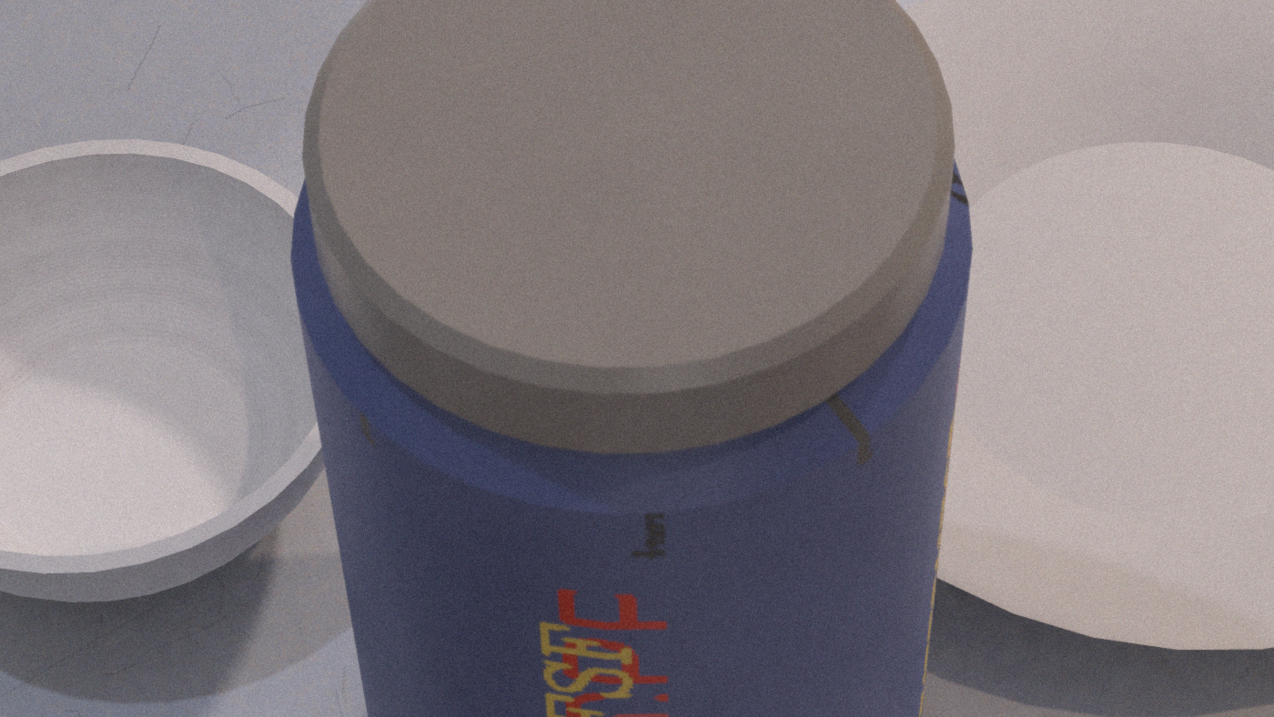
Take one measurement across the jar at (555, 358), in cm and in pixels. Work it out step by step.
Actual size: about 7.5 cm
Endpoints: (307, 358), (960, 358)
Size in pixels = 960 - 307 = 653 px
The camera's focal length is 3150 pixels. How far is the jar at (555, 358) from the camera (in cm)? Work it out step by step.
Distance = focal length * actual size / size in pixels = 3150 * 7.5 / 653 = 36.2 cm
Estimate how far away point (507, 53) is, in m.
0.36
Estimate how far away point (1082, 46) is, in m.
0.54
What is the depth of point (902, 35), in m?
0.36
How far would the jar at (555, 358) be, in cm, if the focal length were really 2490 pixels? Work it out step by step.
Distance = focal length * actual size / size in pixels = 2490 * 7.5 / 653 = 28.6 cm
